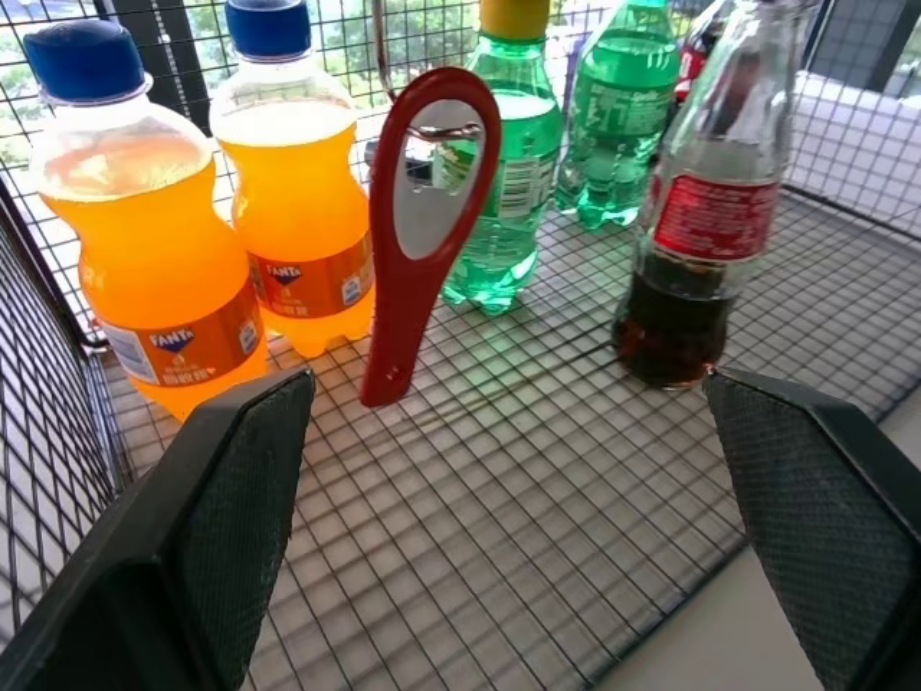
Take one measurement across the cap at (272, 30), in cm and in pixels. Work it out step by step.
True size ≈ 2.9 cm
Opposite edges: (229, 30), (310, 30)
Size in the image = 310 − 229 = 81 px
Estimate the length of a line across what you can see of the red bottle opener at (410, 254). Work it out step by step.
True size ≈ 10.1 cm
Opposite edges: (370, 404), (460, 69)
Size in the image = √((460 − 370)² + (404 − 69)²) = 347 px
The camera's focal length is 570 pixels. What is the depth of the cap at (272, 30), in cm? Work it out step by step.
Depth = focal length × true size ÷ size in the image = 570 × 2.9 ÷ 81 = 20.4 cm
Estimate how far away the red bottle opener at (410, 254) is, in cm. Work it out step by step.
Depth = focal length × true size ÷ size in the image = 570 × 10.1 ÷ 347 = 16.6 cm
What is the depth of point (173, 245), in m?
0.202
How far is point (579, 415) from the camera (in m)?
0.274
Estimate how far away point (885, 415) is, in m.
0.274
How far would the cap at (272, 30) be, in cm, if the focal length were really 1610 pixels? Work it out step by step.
Depth = focal length × true size ÷ size in the image = 1610 × 2.9 ÷ 81 = 57.6 cm
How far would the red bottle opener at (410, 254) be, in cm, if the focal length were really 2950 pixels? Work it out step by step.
Depth = focal length × true size ÷ size in the image = 2950 × 10.1 ÷ 347 = 85.9 cm
